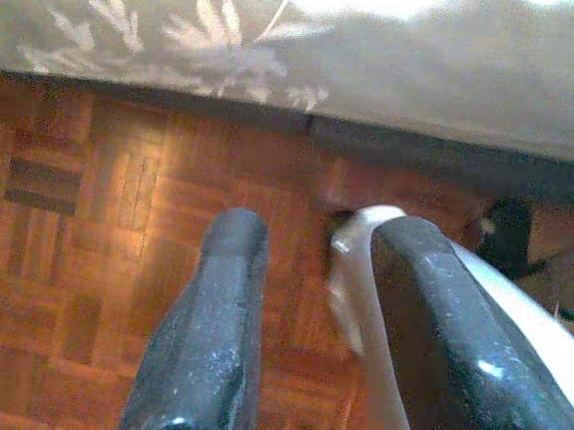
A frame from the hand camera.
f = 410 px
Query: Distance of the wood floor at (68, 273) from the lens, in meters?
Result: It's about 0.704 meters away.
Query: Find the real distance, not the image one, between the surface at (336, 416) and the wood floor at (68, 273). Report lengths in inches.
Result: Estimated: 21.0 inches.
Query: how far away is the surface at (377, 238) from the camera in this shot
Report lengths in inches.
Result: The camera is 4.0 inches from the surface at (377, 238).
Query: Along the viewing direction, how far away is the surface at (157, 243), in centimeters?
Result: The camera is 68.7 centimeters from the surface at (157, 243).
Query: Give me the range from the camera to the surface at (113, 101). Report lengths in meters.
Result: 0.665 meters.
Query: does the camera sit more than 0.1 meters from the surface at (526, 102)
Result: Yep.
